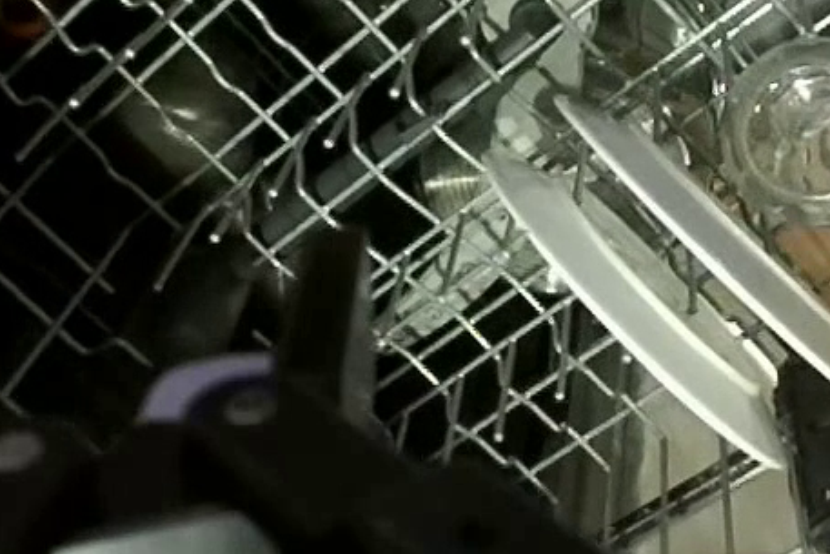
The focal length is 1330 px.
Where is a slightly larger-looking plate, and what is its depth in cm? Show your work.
Position in the image: (605, 264)
Opposite edges: (492, 152), (784, 444)
Apparent span = √((784 - 492)² + (444 - 152)²) = 413 px
True span ≈ 18.4 cm
Distance = focal length · true span / apparent span = 1330 · 18.4 / 413 = 59.3 cm
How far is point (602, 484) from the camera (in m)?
0.793
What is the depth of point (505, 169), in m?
0.599
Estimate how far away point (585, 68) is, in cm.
69.8
